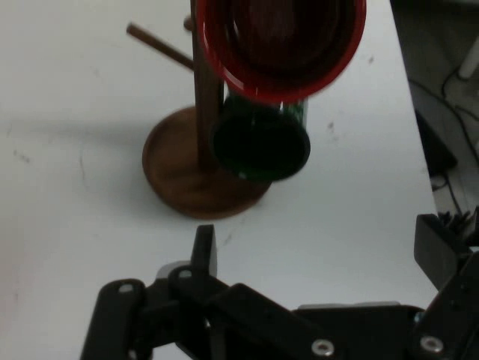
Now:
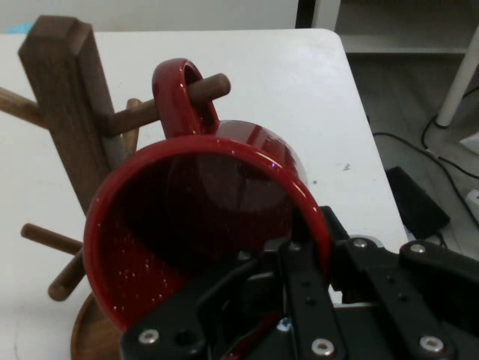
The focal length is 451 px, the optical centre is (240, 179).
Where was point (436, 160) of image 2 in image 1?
[453, 108]
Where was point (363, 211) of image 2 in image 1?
[382, 96]
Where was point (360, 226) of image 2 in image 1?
[378, 107]
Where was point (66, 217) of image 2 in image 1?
[128, 72]
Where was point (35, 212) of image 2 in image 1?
[101, 65]
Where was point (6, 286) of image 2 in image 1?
[78, 116]
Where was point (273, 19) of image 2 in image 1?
out of view
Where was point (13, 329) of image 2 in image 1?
[84, 146]
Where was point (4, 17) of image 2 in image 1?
out of view
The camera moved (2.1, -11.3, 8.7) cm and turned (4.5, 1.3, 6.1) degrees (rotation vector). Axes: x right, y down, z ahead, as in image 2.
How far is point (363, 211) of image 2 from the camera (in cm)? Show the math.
Same point in image 1: (382, 96)
Lens distortion: small
Without the rotation = (382, 96) rotated by (-4.5, -1.3, -6.1) degrees = (362, 119)
Disparity in y = 119 - 211 = -92 px
Pixels from centre = 119 - 179 = -60 px
Depth = (focal length * move down - pixels from centre * move ahead) / disparity = (451 * (-11.3) - (-60) * 8.7) / (-92) = (-5096.3 - (-522)) / (-92) = -4574.3 / (-92) = 49.7 cm
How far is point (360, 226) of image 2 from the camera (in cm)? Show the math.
Same point in image 1: (378, 107)
Lens distortion: small
Without the rotation = (378, 107) rotated by (-4.5, -1.3, -6.1) degrees = (359, 130)
Disparity in y = 130 - 226 = -96 px
Pixels from centre = 130 - 179 = -49 px
Depth = (focal length * move down - pixels from centre * move ahead) / disparity = (451 * (-11.3) - (-49) * 8.7) / (-96) = (-5096.3 - (-426.3)) / (-96) = -4670 / (-96) = 48.6 cm
